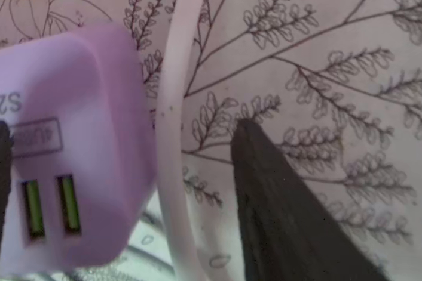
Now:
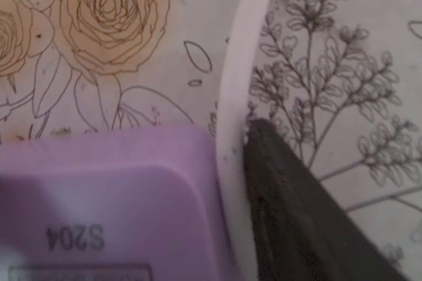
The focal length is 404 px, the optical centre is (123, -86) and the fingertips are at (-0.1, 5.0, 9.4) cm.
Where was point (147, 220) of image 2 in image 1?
[52, 80]
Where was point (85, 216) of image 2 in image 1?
[7, 88]
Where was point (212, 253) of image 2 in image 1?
[107, 105]
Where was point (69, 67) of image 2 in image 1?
out of view
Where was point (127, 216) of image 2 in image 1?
[42, 82]
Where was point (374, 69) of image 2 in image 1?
out of view
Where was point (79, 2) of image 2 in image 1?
out of view
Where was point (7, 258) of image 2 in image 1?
out of view
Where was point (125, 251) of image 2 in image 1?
[38, 109]
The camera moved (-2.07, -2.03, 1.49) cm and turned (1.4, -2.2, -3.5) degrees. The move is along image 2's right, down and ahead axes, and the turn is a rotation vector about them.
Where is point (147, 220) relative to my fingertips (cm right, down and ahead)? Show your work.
Same point in image 1: (52, 80)
Lens distortion: small
With the camera's turn undone = (52, 80) rotated by (-1.4, 2.2, 3.5) degrees = (57, 86)
Shift in y = 86 − 220 = -134 px
Pixels from centre = 86 − (-86) = 172 px
Depth = (focal length × move down − pixels from centre × move ahead) / shift = (404 × (-2.03) − 172 × 1.49) / (-134) = (-820.12 − 256.28) / (-134) = -1076.4 / (-134) = 8.0 cm
Right of the camera ≈ 0.5 cm
Down from the camera ≈ 5.8 cm
From the fingertips = (right, down, depth) − fingertips = (0.5, 5.8, 8.0) − (-0.1, 5.0, 9.4) = (0.6, 0.8, -1.4) cm
Is that point where the fingertips would close? yes
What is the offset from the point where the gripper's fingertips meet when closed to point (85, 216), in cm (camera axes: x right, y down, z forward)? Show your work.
Same point in image 1: (7, 88)
Lens distortion: small
With the camera's turn undone = (7, 88) rotated by (-1.4, 2.2, 3.5) degrees = (12, 91)
Shift in y = 91 − 216 = -125 px
Pixels from centre = 91 − (-86) = 177 px
Depth = (focal length × move down − pixels from centre × move ahead) / shift = (404 × (-2.03) − 177 × 1.49) / (-125) = (-820.12 − 263.73) / (-125) = -1083.85 / (-125) = 8.7 cm
Right of the camera ≈ -0.8 cm
Down from the camera ≈ 6.1 cm
From the fingertips = (right, down, depth) − fingertips = (-0.8, 6.1, 8.7) − (-0.1, 5.0, 9.4) = (-0.7, 1.1, -0.7) cm
Is that point where the fingertips would close? yes
